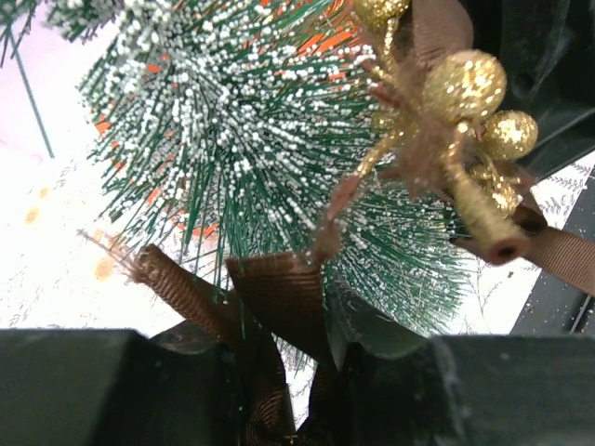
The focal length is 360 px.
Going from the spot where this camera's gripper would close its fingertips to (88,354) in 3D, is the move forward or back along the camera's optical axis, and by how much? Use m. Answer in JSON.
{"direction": "back", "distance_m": 0.110}

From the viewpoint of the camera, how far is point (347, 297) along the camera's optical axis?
121 millimetres

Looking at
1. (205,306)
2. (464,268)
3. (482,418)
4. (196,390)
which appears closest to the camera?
(482,418)

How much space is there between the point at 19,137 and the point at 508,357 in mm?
715

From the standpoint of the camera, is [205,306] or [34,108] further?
[34,108]

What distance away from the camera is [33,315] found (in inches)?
20.65

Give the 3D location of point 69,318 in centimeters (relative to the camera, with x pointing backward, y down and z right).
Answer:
(-49.8, 12.8, -31.9)

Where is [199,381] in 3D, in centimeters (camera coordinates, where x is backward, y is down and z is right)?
(-7.2, 3.1, -2.0)

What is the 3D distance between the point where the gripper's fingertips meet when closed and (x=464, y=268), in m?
0.250

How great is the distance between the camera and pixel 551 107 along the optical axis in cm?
15.3

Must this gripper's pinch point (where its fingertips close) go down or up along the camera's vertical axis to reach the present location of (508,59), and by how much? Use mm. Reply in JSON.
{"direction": "up", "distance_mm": 80}

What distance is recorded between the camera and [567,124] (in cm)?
15.3

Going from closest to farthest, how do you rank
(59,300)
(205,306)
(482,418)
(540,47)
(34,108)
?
1. (482,418)
2. (205,306)
3. (540,47)
4. (59,300)
5. (34,108)

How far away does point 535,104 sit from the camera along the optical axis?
0.149 m

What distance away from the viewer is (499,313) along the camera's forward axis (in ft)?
1.057

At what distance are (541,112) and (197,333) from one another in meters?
0.162

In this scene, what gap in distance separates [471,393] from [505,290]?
332mm

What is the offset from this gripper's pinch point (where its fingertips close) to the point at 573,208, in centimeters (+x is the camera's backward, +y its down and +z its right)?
(-17.8, -3.6, 25.3)

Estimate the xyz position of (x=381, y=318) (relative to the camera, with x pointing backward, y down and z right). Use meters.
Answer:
(-0.094, 0.024, 0.022)

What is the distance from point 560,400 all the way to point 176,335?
7.0cm

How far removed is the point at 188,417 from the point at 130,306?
451 mm

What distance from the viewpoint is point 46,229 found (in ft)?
1.866

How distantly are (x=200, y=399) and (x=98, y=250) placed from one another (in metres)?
0.518

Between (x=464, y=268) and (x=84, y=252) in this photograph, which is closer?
(x=464, y=268)

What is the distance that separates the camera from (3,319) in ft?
1.784

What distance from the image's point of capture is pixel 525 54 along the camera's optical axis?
12.6 cm

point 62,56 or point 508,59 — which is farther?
point 62,56
